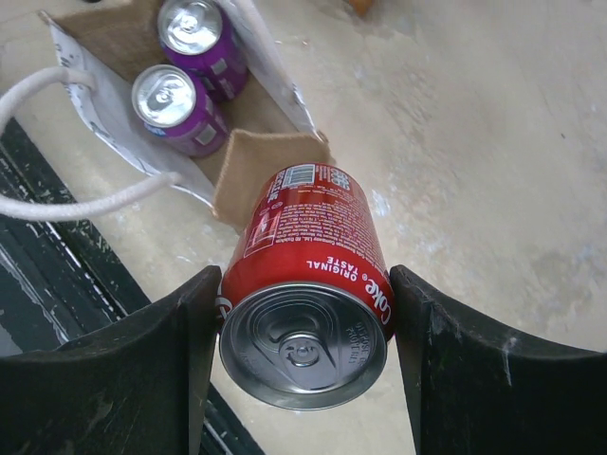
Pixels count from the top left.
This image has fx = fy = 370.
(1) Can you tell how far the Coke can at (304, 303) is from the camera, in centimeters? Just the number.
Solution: 11.5
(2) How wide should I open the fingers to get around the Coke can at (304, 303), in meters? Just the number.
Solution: 0.057
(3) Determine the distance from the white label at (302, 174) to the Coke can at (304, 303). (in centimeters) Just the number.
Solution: 8.1
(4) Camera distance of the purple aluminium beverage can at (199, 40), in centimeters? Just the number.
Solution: 31.8
